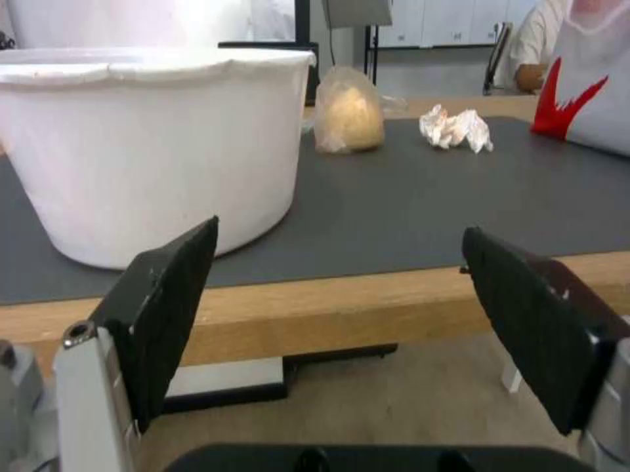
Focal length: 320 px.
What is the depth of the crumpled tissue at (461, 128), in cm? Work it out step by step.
Actual size ≈ 8.9 cm
Edge pixels: (419, 124), (490, 132)
Size in the image = √((490 - 419)² + (132 - 124)²) = 71 px
Depth = focal length × actual size / size in the image = 320 × 8.9 / 71 = 40.1 cm
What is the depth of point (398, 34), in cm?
275.5
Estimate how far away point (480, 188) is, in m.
0.317
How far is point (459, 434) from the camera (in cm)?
100.5
